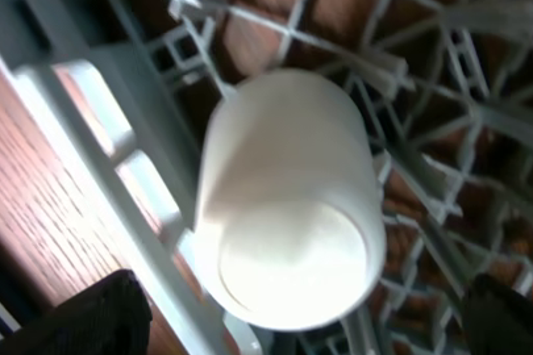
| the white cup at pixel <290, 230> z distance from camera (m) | 0.122 |
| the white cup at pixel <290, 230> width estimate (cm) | 5.5 |
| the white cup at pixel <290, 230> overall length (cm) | 9.3 |
